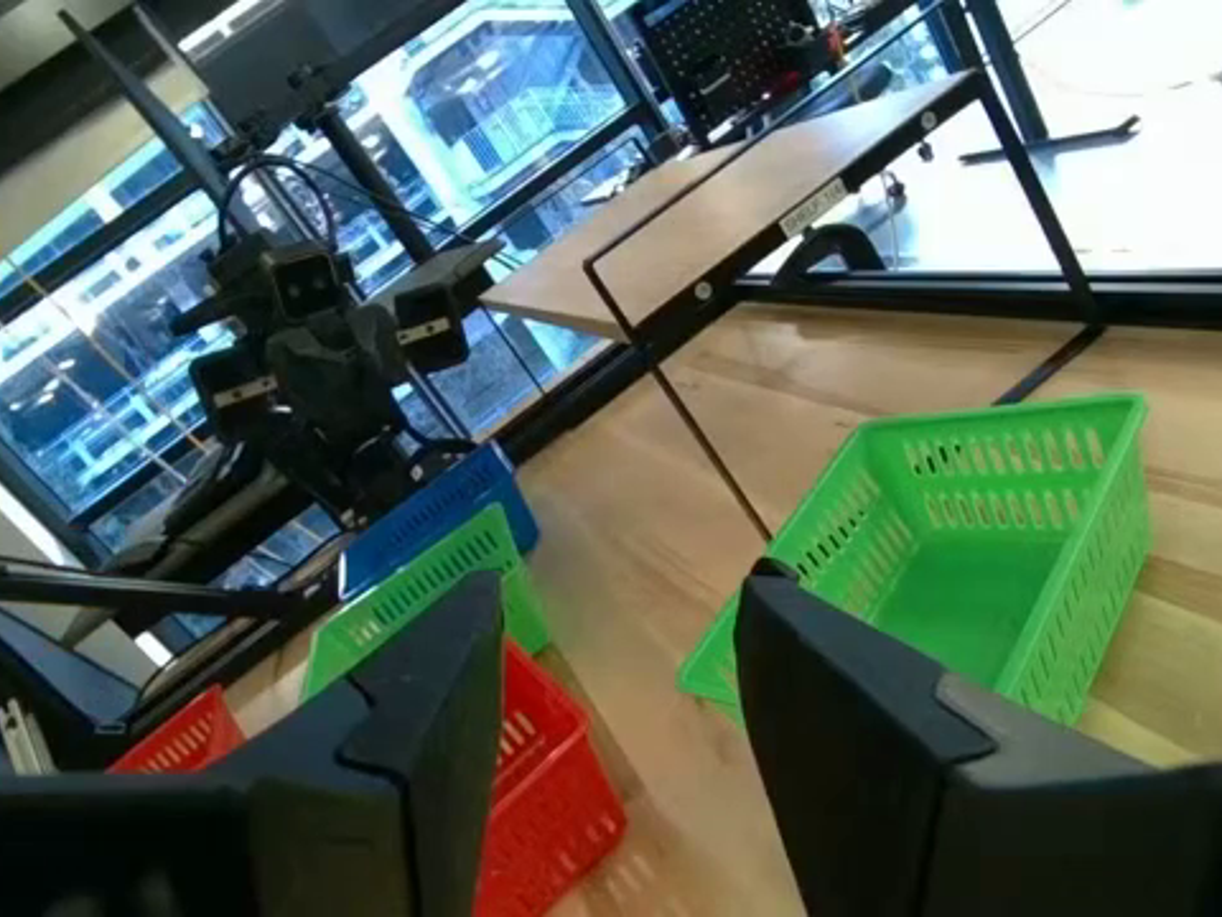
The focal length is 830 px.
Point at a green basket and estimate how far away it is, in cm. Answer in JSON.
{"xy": [966, 533], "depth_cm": 34.7}
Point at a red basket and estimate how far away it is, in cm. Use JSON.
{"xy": [189, 742], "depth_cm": 59.1}
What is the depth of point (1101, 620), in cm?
26.2
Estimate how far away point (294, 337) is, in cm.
57.0
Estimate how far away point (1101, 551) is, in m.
0.26
